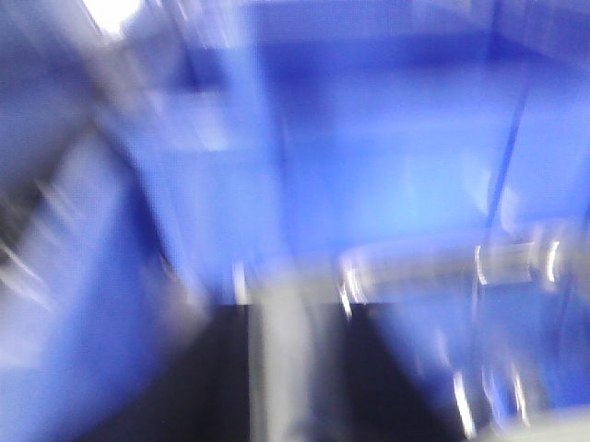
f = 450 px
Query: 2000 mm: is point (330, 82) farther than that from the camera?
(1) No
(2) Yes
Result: 1
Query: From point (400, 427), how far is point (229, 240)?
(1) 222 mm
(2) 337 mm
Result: 2
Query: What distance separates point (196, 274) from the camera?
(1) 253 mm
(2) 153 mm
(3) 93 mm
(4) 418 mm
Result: 4
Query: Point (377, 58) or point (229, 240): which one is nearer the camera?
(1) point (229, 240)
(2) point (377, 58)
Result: 1
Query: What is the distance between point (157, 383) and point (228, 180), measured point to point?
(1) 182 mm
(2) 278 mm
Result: 2
